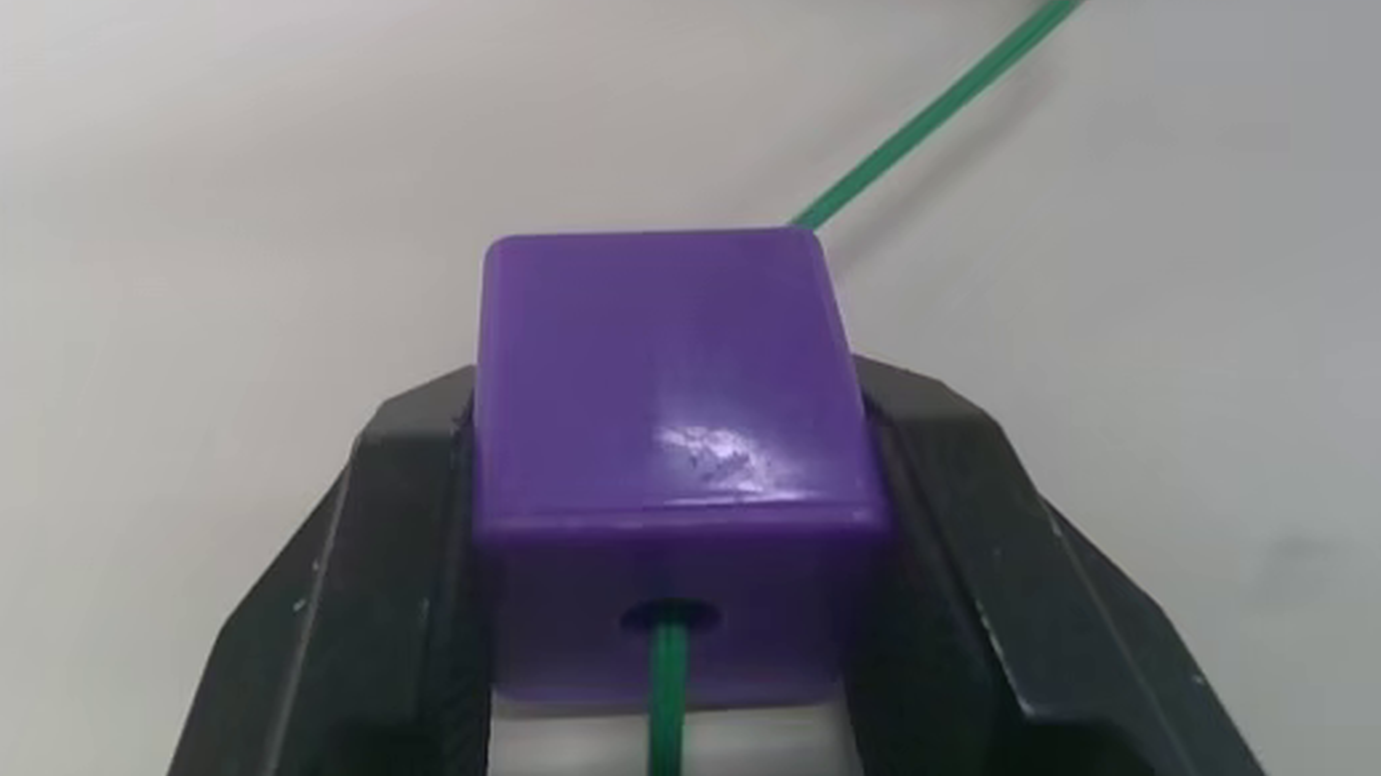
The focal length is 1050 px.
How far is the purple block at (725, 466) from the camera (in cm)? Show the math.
True size ≈ 2.8 cm
Opposite edges: (477, 471), (874, 464)
Apparent size = √((874 − 477)² + (471 − 464)²) = 397 px
Depth = focal length × true size ÷ apparent size = 1050 × 2.8 ÷ 397 = 7.4 cm
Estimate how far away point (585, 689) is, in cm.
8.9
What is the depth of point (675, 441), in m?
0.075
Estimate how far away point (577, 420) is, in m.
0.076
